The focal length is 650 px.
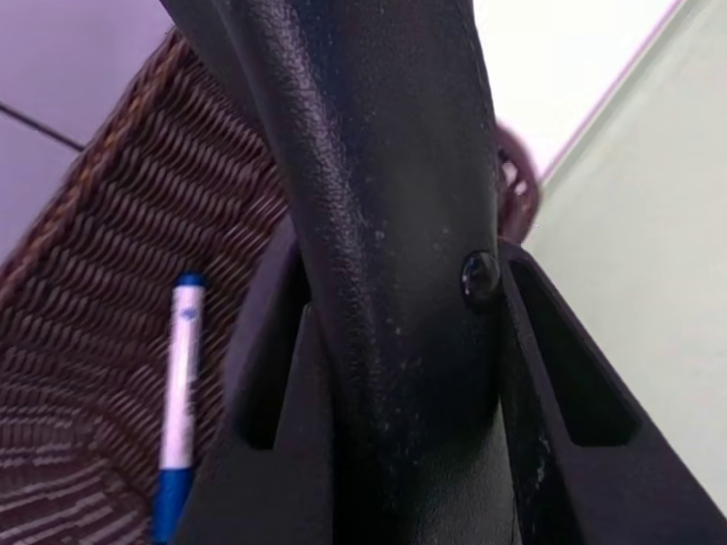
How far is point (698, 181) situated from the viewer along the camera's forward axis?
31.8cm

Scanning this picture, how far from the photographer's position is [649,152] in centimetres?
33.0

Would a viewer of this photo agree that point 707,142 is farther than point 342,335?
Yes

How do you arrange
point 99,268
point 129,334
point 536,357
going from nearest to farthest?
point 536,357 → point 99,268 → point 129,334

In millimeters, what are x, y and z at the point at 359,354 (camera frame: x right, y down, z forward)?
(0, 10, 78)

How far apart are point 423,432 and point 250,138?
30.7cm

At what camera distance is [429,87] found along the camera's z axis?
0.076 metres

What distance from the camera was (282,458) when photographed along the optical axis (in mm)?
72

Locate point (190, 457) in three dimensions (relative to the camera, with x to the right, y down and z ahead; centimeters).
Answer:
(-9.4, 10.1, 35.3)

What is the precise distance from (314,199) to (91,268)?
0.988 feet

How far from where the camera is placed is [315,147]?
0.069 meters

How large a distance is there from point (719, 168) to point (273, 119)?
30.9 centimetres

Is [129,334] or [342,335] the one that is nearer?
[342,335]

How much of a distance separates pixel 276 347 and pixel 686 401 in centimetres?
26.9

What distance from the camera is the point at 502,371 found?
9.4 cm

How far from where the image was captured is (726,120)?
0.320m

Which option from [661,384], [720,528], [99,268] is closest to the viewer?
[720,528]

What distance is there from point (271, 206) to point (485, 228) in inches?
12.11

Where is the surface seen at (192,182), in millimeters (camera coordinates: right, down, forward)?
(-94, -49, 355)

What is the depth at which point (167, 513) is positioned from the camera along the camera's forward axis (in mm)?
340

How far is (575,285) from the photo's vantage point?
1.080 ft
